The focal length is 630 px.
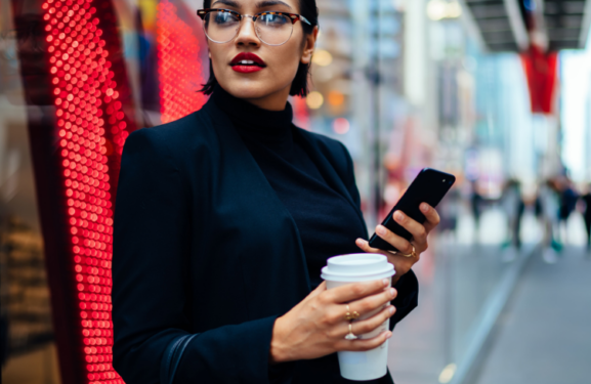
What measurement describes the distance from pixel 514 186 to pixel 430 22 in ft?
33.4

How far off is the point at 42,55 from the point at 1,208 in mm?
348

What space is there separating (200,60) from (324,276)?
1285 mm

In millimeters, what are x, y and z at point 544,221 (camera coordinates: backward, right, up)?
(-16139, 6561, -782)

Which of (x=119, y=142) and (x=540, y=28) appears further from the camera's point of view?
(x=540, y=28)

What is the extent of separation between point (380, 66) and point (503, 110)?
10188mm

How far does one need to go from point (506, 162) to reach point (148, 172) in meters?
14.7

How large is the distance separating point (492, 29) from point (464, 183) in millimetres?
6285

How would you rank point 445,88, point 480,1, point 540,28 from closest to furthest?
point 445,88 < point 480,1 < point 540,28

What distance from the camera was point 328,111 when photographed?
3.44 m

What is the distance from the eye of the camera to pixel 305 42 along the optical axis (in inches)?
53.2

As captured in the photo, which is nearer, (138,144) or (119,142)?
(138,144)

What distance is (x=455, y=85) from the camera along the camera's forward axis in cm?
686

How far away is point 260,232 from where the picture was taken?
1099mm

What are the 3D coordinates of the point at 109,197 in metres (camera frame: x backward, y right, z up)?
(-1.64, -0.48, -0.01)

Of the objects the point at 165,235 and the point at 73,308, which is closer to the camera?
the point at 165,235

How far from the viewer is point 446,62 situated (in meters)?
6.25

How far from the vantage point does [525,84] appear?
17.6 meters

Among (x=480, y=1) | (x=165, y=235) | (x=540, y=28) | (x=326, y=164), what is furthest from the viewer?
(x=540, y=28)

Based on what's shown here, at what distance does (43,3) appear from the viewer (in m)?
1.43

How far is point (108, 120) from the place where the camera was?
1.64 meters

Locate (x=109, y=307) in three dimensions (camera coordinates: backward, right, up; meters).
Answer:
(-1.61, -0.47, -0.29)

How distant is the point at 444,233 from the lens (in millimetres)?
5710
